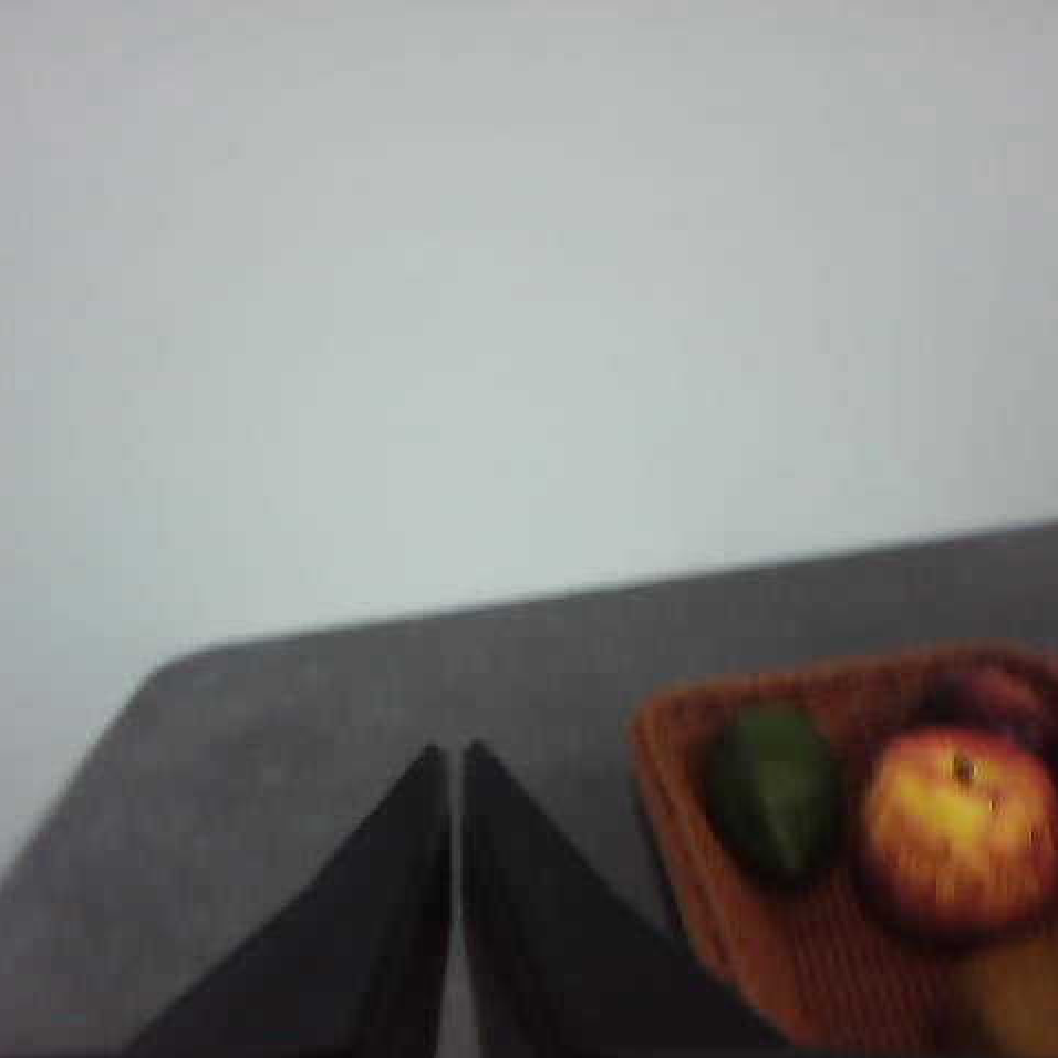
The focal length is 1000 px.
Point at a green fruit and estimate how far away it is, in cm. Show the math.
Position in the image: (775, 791)
Edges: (771, 704), (771, 882)
Apparent size = 882 - 704 = 178 px
Actual size ≈ 7.4 cm
Distance from the camera = focal length × actual size / apparent size = 1000 × 7.4 / 178 = 41.6 cm
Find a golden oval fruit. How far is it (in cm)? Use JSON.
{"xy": [1041, 1001], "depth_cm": 28.2}
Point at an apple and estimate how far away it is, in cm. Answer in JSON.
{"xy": [957, 833], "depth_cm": 34.2}
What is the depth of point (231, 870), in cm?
50.4
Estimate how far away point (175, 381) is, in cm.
70.6
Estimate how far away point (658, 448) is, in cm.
73.5
